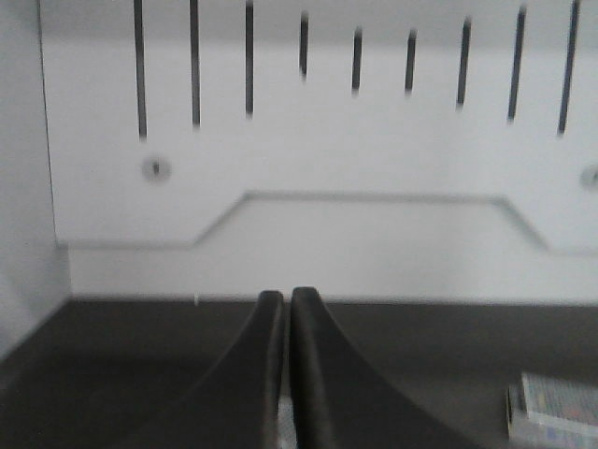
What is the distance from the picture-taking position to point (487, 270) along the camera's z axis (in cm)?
98.8

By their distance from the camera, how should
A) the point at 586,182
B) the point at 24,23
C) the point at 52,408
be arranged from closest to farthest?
the point at 52,408
the point at 24,23
the point at 586,182

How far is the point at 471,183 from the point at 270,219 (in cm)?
40.1

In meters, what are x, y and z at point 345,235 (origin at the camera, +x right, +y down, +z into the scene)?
(0.119, 0.065, 0.959)

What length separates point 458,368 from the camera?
725 mm

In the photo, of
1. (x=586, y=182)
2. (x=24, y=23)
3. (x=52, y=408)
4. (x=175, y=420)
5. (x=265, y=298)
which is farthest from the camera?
(x=586, y=182)

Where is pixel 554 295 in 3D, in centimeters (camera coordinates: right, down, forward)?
(57.4, 19.7, 100.3)

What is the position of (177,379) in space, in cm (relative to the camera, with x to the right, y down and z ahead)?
(-16.4, 26.1, 69.0)

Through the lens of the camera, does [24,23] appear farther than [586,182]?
No

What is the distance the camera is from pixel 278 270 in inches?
38.48

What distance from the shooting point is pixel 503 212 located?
0.949 metres

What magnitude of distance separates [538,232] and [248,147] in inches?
23.90

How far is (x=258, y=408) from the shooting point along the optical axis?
0.074m

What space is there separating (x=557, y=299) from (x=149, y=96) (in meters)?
0.922

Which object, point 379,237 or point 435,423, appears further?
point 379,237

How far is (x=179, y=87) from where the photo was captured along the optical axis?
2.745 feet

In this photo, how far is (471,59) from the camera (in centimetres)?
84.7

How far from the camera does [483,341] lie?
0.806 metres

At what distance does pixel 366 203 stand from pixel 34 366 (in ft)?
2.114

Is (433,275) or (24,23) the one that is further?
(433,275)

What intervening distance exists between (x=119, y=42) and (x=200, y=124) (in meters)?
0.196

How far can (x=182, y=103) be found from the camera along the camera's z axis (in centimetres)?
84.3

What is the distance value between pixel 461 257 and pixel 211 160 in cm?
55.6
